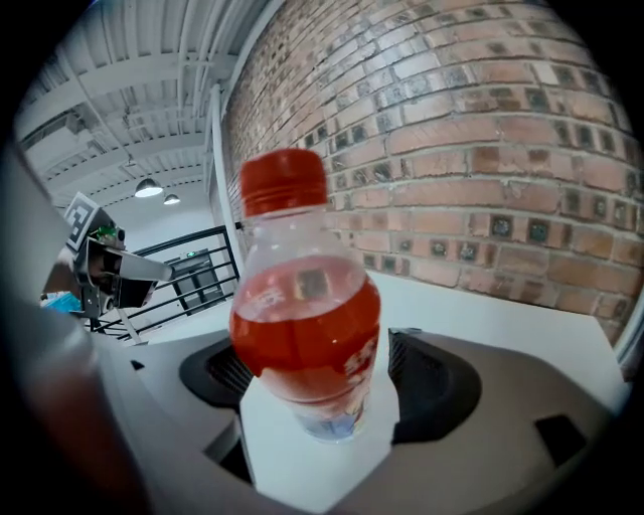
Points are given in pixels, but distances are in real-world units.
- distance between the spot at 358,128 and the spot at 235,155: 1.455m
- the spot at 379,227 distance from lens: 0.399m
- the spot at 431,317 depth estimate: 0.244m
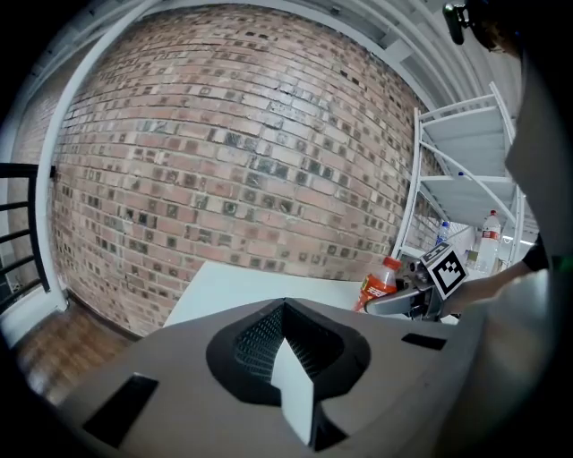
- distance between the bottle seen at 379,282 and the spot at 289,261: 0.390m
- the spot at 284,270 distance from lens: 0.560m
- the bottle seen at 379,282 depth estimate: 0.205m
